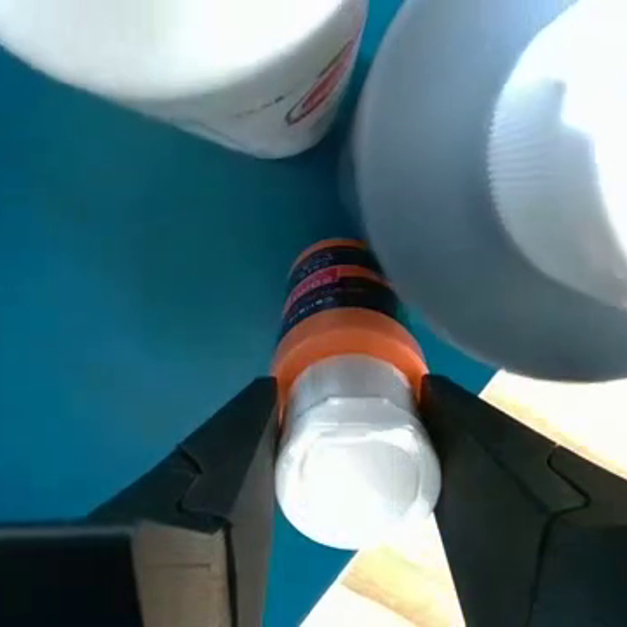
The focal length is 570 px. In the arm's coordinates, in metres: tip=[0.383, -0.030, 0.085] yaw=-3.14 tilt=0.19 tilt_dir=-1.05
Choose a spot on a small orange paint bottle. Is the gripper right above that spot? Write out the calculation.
Small orange paint bottle: pixel (345, 377)
Where the gripper would land: (362, 405)
Offset right in the image ≈ -0.003 m
Offset up in the image ≈ 0.009 m
Image right, in the arm's axes = (cos(yaw), sin(yaw)) = (cos(-3.14), sin(-3.14)) = (-1.000, -0.002)
Image up, in the arm's axes = (-sin(yaw), cos(yaw)) = (0.002, -1.000)
Move = offset right * image right + offset up * image up = -0.003 * (-1.000, -0.002) + 0.009 * (0.002, -1.000) = (0.003, -0.009) m
Target = tip + move = (0.383, -0.030) + (0.003, -0.009) = (0.386, -0.039) m
Distance to move = sqrt(0.003^2 + (-0.009)^2) = 0.009 m
Lined up (within 0.02 m)? 0.009 < 0.02, so yes
